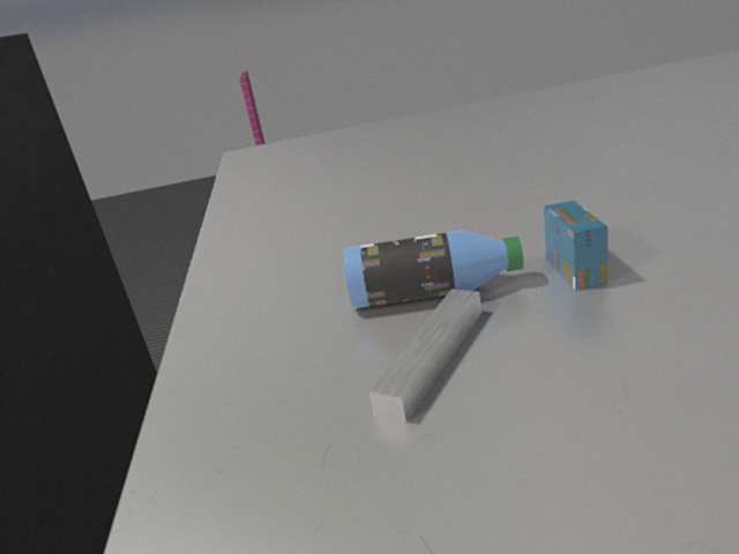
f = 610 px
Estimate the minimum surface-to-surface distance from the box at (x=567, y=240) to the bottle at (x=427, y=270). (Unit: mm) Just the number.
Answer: 33
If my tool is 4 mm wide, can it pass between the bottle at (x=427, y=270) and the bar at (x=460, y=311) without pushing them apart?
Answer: Yes
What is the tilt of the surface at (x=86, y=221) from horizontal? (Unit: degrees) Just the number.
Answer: 90
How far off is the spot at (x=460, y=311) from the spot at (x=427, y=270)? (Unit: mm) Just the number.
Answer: 54
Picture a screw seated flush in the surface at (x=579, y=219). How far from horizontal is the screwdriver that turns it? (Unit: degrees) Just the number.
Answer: 90
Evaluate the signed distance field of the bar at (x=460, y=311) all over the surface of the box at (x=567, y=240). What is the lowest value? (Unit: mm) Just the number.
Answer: 84
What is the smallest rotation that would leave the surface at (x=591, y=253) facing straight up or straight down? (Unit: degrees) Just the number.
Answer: 90
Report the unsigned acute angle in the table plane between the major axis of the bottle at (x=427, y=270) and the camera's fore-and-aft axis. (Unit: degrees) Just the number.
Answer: 86
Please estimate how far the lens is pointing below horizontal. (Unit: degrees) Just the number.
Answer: 26
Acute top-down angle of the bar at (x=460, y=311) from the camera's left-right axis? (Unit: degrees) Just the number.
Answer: 61
